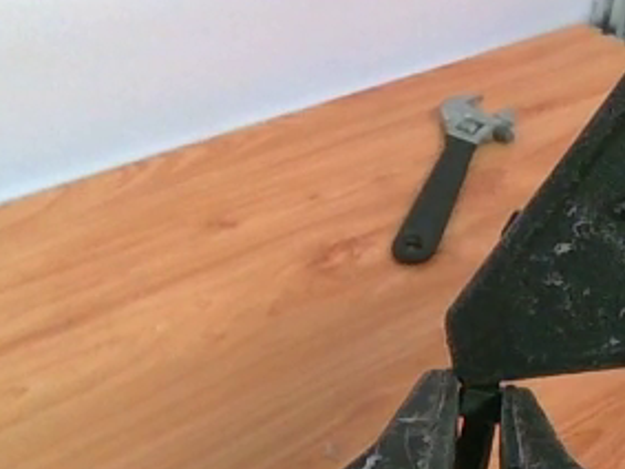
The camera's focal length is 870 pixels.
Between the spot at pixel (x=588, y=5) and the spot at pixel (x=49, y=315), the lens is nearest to the spot at pixel (x=49, y=315).
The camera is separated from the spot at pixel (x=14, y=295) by 46.5 centimetres.
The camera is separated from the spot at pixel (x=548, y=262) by 12.7 centimetres.
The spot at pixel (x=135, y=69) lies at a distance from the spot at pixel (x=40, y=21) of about 6.4 centimetres.
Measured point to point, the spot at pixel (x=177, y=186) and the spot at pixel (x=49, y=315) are 12.3 centimetres apart.
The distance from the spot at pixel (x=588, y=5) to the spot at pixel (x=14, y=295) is 56.8 centimetres.
